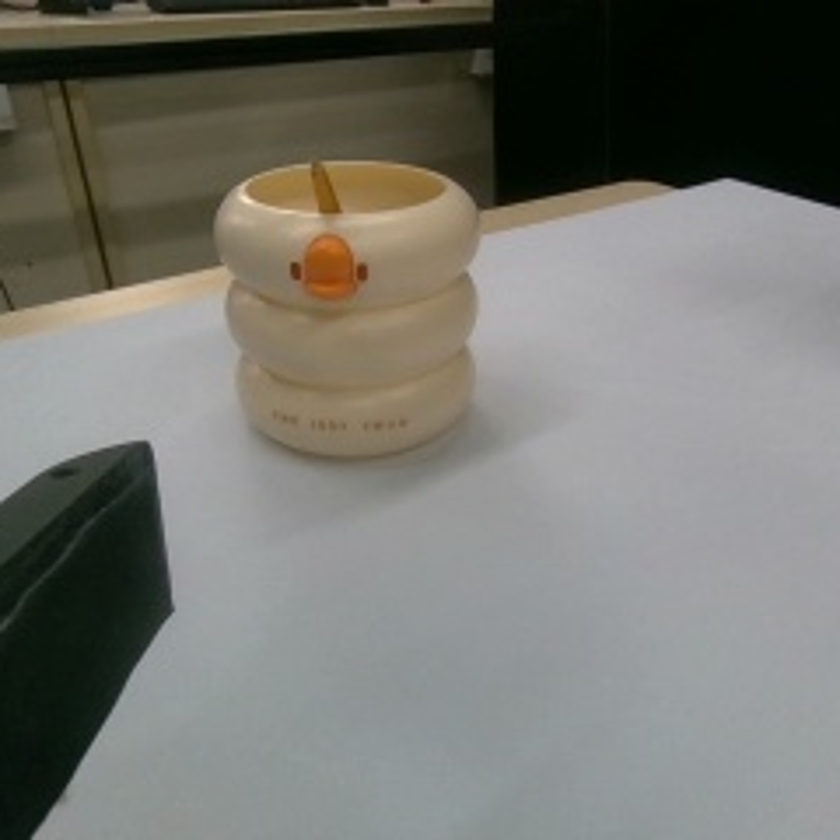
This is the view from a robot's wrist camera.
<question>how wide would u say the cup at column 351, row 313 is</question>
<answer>9.6 cm</answer>
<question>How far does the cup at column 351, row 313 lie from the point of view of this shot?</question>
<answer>27.2 cm</answer>
